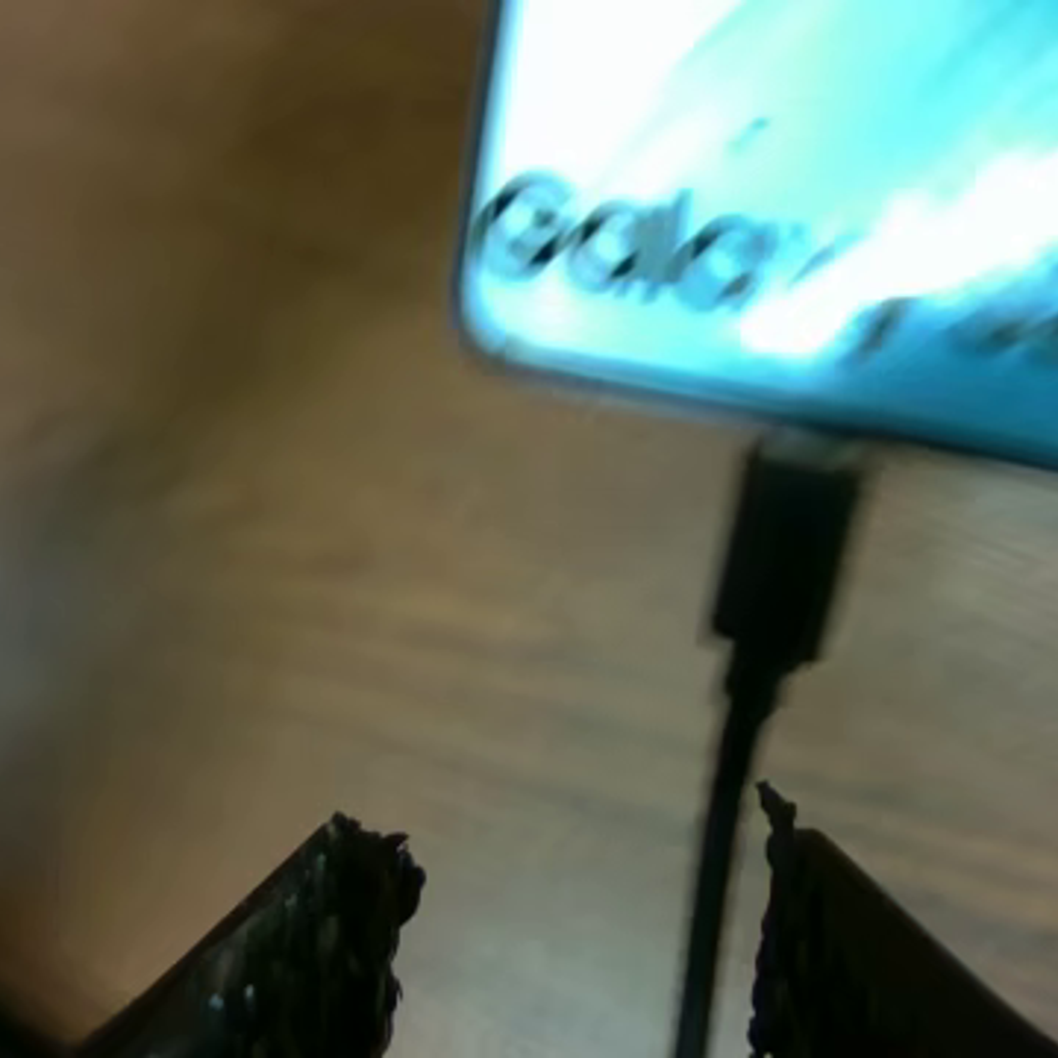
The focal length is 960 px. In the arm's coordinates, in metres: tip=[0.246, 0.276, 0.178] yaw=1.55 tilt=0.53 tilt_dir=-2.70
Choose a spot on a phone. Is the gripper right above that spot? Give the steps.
Phone: at (968, 224)
Spot straight below the gripper: (757, 673)
Gap right in the picture ≈ 0.035 m
Gap up in the picture ≈ 0.060 m
Picture right, in the arm's axes = (cos(yaw), sin(yaw)) = (cos(1.55), sin(1.55)) = (0.021, 1.000)
Picture up, in the arm's axes = (-sin(yaw), cos(yaw)) = (-1.000, 0.021)
Move = gap right * picture right + gap up * picture up = 0.035 * (0.021, 1.000) + 0.060 * (-1.000, 0.021) = (-0.059, 0.036) m
New position = tip + move = (0.246, 0.276) + (-0.059, 0.036) = (0.187, 0.312) m
Distance to move = sqrt((-0.059)^2 + 0.036^2) = 0.069 m
Lined up (within 0.02 m)? 0.069 >= 0.02, so no
